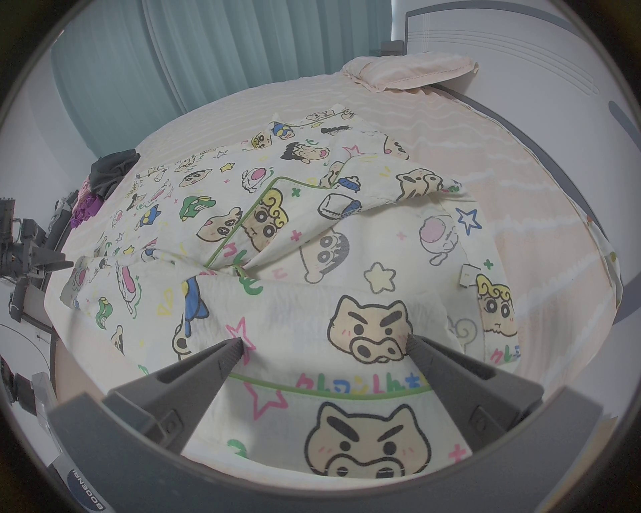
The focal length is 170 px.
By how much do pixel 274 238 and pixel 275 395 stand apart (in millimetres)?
94

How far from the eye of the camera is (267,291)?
9.1 cm

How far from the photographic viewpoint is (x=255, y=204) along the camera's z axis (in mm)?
123

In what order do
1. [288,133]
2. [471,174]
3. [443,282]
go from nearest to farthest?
[443,282], [471,174], [288,133]

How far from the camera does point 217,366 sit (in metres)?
0.061

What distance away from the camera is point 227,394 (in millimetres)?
71

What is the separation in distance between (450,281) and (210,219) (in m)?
0.207

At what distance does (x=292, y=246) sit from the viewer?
0.119m

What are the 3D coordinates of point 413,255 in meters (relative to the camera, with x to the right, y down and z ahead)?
(0.069, -0.001, 0.118)

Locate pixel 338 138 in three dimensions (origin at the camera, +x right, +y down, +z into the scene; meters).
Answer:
(0.021, -0.132, 0.170)

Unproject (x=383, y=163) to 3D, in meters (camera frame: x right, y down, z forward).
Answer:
(0.058, -0.086, 0.142)

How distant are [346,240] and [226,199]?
5.75 inches

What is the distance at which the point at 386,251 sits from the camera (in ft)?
0.393

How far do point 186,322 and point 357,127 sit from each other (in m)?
0.291

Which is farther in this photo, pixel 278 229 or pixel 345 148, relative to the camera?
pixel 345 148

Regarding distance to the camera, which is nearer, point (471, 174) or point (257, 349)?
point (257, 349)

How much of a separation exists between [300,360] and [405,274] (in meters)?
0.086

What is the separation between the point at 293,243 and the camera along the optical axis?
118 mm

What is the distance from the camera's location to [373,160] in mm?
145

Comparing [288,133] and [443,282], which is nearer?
[443,282]

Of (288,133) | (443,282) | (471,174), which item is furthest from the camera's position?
(288,133)

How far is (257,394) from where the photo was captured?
7.0 centimetres

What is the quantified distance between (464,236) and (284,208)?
0.492 feet
